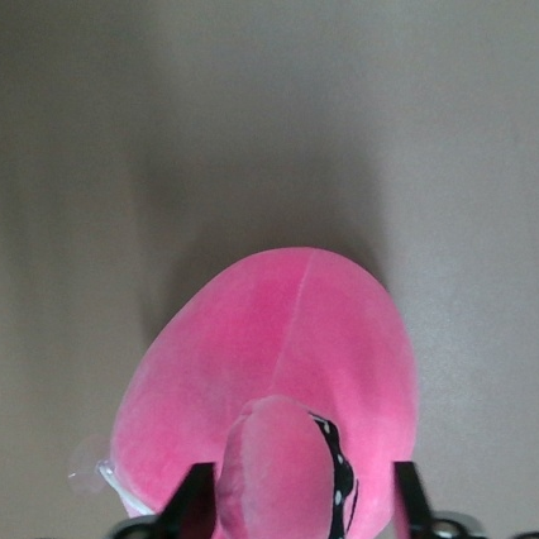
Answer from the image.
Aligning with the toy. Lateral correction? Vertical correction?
Left by 0.012m, then up by 0.026m.

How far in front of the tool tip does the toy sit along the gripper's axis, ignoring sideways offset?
0.034m.

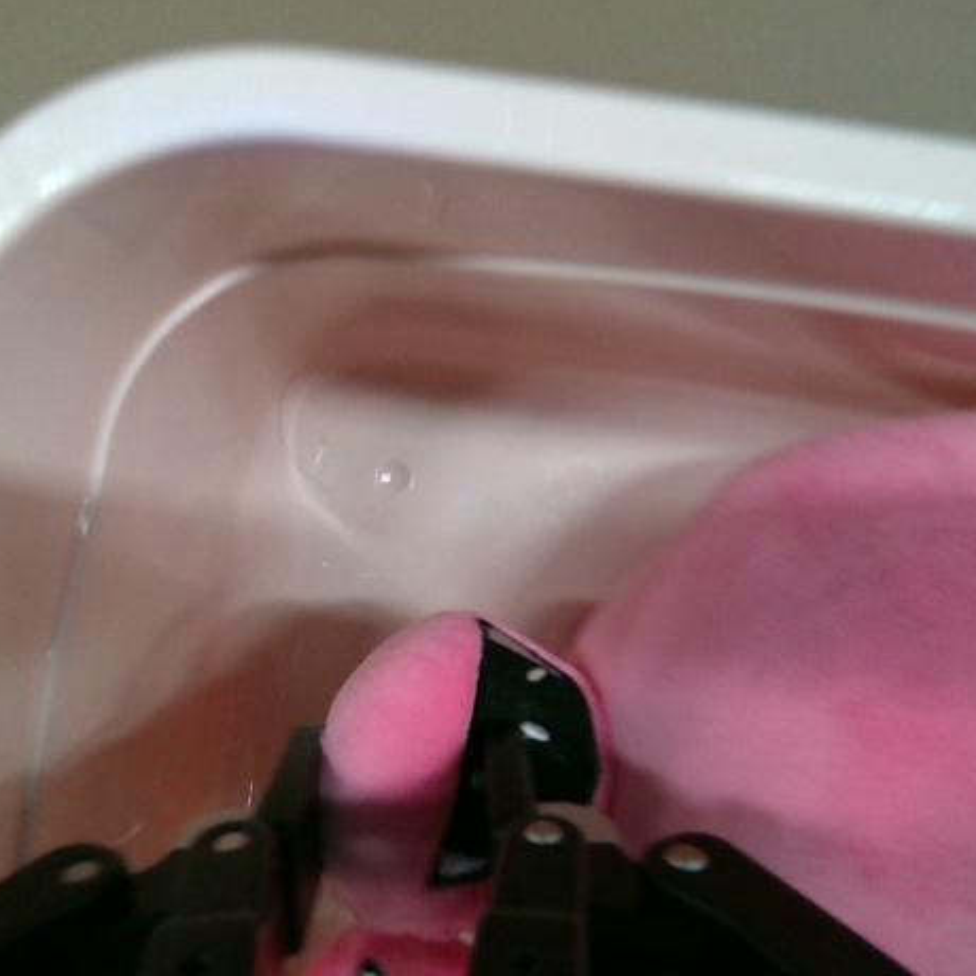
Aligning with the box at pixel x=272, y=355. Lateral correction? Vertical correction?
Left by 0.036m, then up by 0.083m.

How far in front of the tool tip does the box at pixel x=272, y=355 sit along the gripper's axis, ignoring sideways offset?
0.049m.

